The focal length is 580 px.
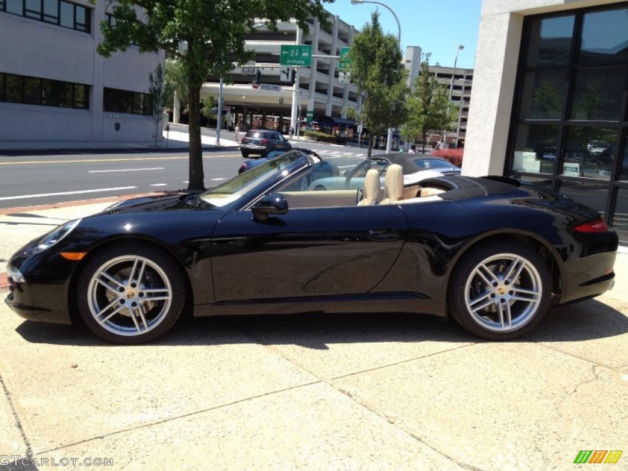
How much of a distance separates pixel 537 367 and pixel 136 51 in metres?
38.7

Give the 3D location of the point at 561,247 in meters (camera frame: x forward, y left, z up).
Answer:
(4.12, -1.74, -0.08)

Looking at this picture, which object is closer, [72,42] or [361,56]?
[361,56]

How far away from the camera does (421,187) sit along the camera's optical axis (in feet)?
15.8

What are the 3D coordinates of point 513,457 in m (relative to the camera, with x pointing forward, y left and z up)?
(2.63, -0.90, -1.00)

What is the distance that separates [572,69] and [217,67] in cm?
782

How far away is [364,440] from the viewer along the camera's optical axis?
8.97ft

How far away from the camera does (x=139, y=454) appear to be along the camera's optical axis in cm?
260

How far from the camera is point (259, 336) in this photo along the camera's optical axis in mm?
4102

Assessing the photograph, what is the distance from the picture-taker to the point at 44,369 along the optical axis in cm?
345

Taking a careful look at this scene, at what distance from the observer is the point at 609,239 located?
4330 millimetres

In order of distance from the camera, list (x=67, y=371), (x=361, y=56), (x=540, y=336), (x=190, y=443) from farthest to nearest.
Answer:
1. (x=361, y=56)
2. (x=540, y=336)
3. (x=67, y=371)
4. (x=190, y=443)

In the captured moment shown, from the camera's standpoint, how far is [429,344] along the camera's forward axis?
4.03 meters

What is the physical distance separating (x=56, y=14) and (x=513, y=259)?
34152 millimetres

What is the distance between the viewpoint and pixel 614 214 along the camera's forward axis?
7.68 meters

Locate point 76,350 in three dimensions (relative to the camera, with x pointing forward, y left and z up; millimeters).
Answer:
(3757, 1532, -740)

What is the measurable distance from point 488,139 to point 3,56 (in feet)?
93.0

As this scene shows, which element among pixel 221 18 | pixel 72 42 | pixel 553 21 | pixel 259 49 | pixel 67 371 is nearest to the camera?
pixel 67 371

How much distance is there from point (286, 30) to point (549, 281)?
253 ft

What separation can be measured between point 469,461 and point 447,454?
0.10m

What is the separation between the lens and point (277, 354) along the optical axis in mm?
3773

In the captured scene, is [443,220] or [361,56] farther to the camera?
[361,56]

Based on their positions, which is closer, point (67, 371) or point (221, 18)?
point (67, 371)
